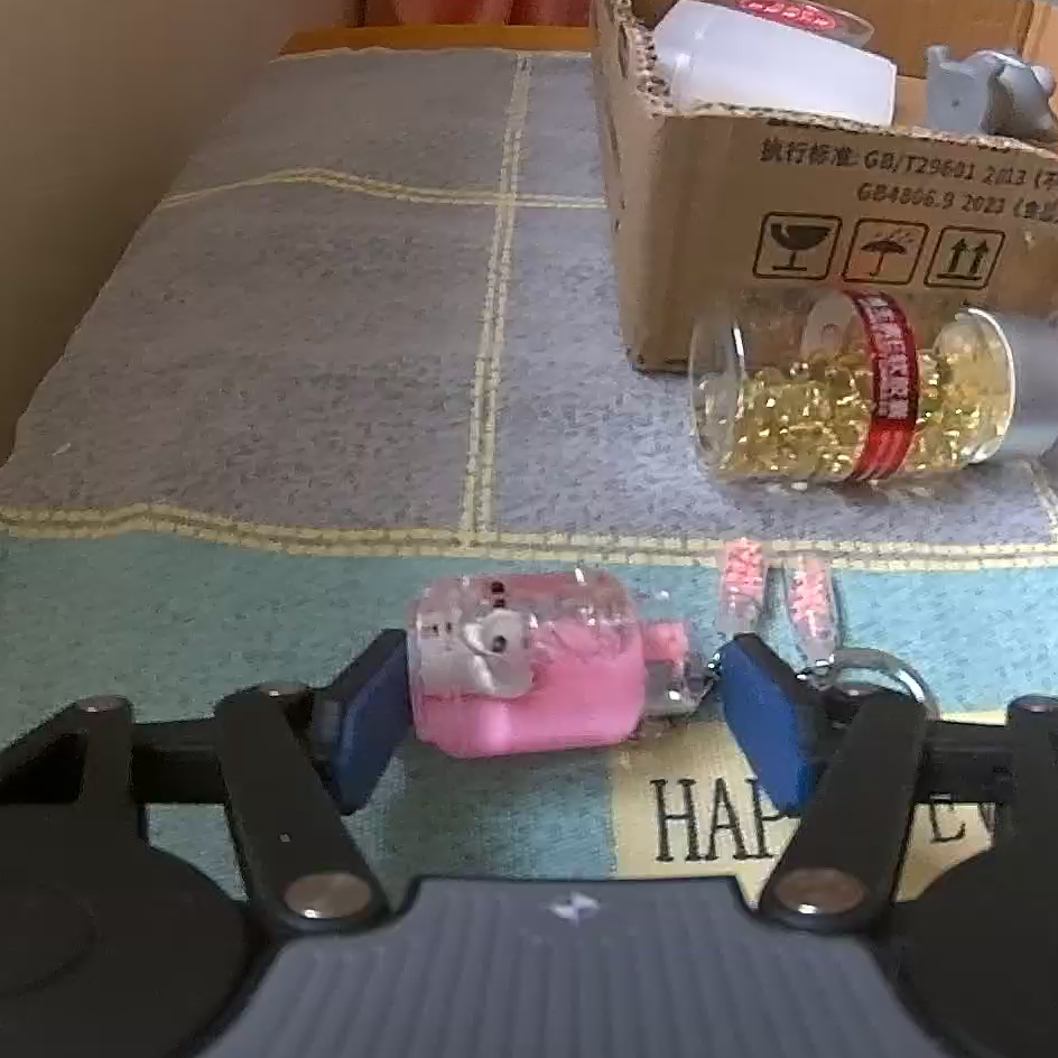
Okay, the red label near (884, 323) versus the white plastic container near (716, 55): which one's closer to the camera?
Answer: The red label
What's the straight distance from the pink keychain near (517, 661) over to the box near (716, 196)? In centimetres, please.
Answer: Approximately 11.4 cm
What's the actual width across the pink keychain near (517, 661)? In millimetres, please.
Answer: Approximately 29 mm
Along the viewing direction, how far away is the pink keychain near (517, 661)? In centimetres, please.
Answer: Approximately 12.2 cm
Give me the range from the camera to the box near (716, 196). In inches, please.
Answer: Approximately 7.1 in
